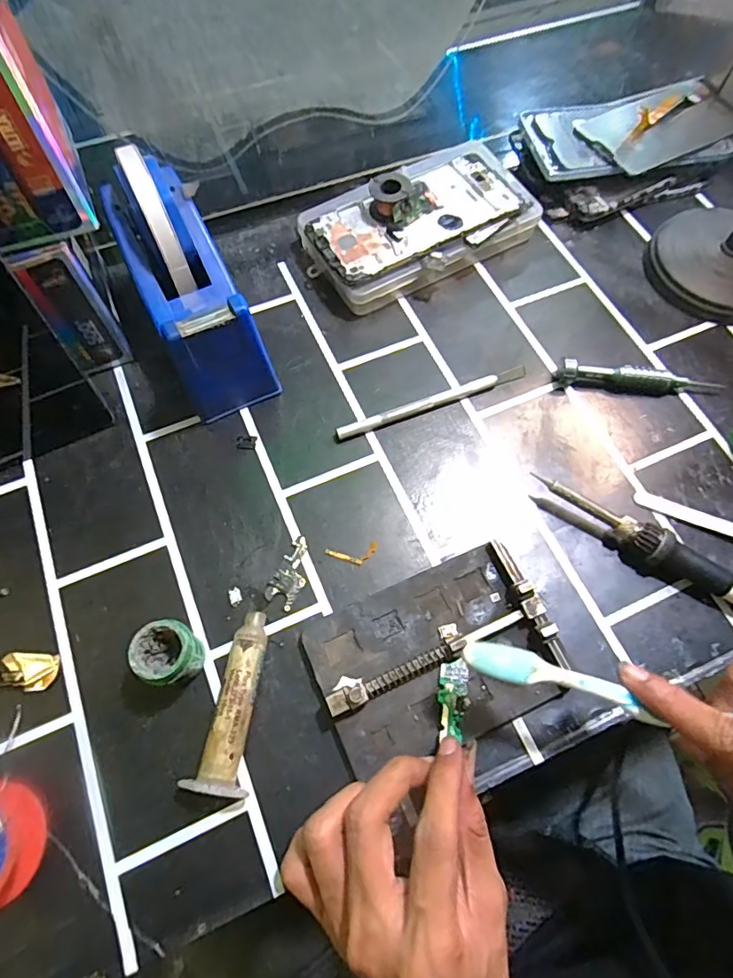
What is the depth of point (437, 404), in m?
0.349
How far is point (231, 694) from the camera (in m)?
0.257
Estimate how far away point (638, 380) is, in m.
0.350
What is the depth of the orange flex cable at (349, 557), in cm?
31.1
